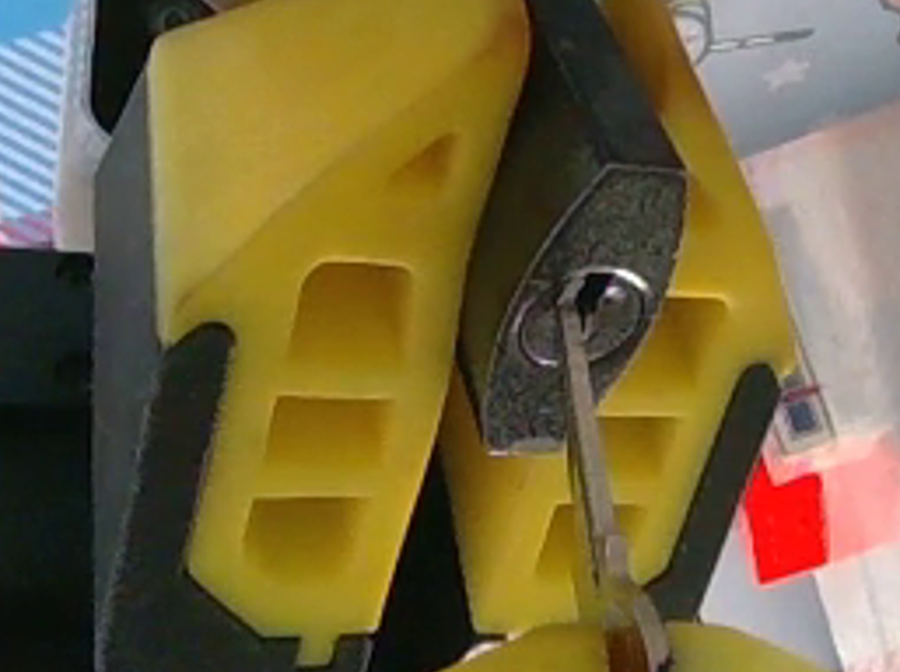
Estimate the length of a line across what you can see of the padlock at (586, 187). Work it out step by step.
Physical size ~ 3.7 cm
Edge pixels: (539, 454), (613, 37)
Size in the image = sqrt((613 - 539)**2 + (454 - 37)**2) = 424 px
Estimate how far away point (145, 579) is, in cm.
11.6
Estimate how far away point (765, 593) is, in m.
0.71
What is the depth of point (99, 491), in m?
0.12
